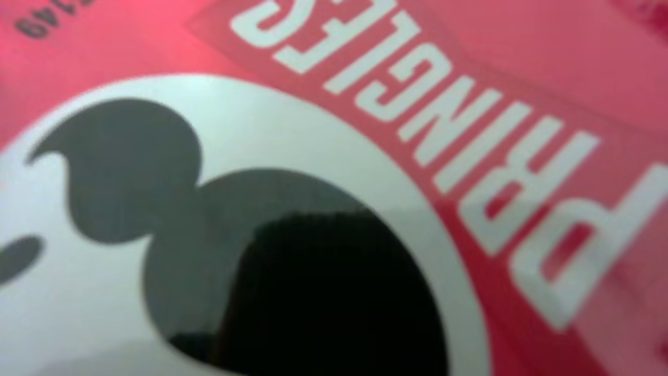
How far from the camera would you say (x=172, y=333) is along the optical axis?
0.192 ft

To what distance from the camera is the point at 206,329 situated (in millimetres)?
60

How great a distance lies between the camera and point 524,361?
59 millimetres
